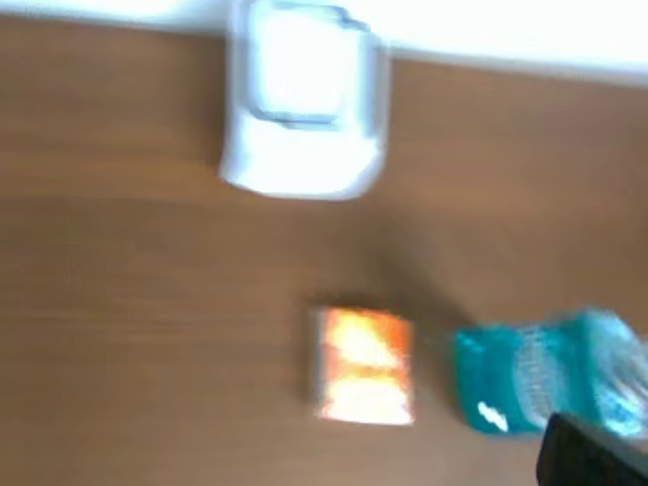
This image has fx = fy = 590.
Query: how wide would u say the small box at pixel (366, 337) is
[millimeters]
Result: Around 66 millimeters across.
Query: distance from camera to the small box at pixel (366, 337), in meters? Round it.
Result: Looks like 0.41 meters.
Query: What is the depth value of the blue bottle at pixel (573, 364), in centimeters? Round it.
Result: I'd say 33 centimeters.
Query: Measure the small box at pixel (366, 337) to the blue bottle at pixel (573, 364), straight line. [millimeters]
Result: Close to 128 millimeters.
